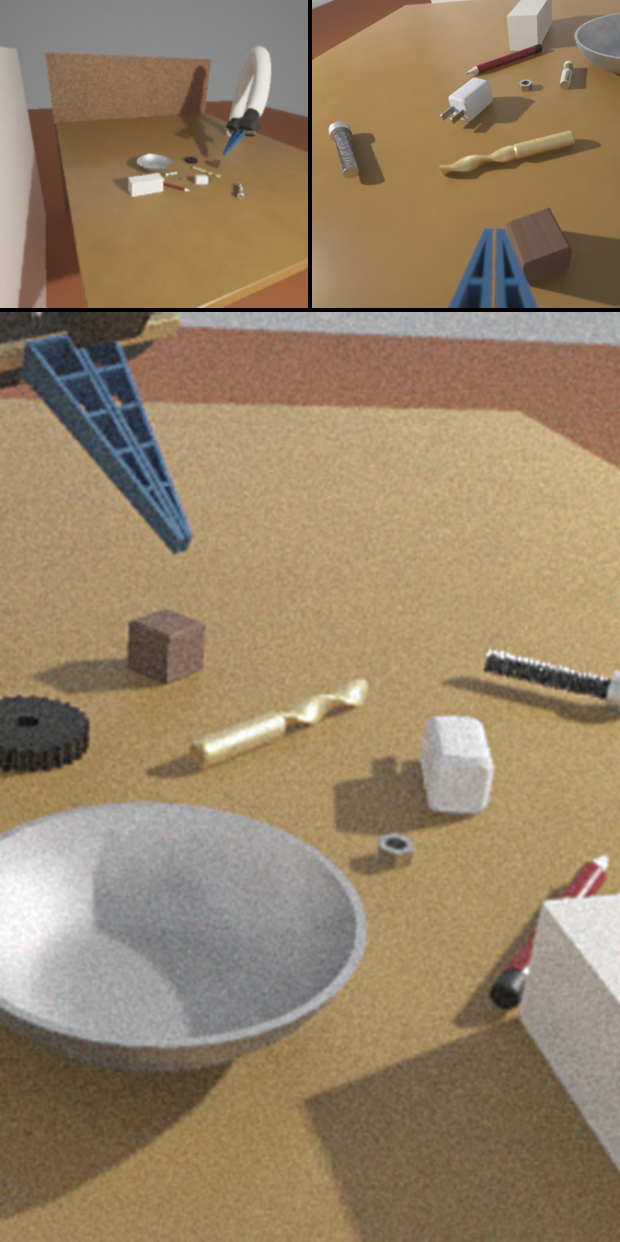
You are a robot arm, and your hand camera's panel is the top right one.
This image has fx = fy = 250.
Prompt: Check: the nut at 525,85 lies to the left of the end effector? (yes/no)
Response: No

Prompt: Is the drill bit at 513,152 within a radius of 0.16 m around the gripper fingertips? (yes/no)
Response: Yes

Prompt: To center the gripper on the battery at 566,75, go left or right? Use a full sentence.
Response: Relative to the gripper, the battery at 566,75 is on the right.

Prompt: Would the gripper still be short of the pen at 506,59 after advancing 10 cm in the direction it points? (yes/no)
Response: Yes

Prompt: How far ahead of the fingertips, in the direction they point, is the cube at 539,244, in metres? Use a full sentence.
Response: The approach-axis offset between the TCP and the cube at 539,244 is 0.024 m.

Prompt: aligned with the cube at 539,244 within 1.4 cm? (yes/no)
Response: No

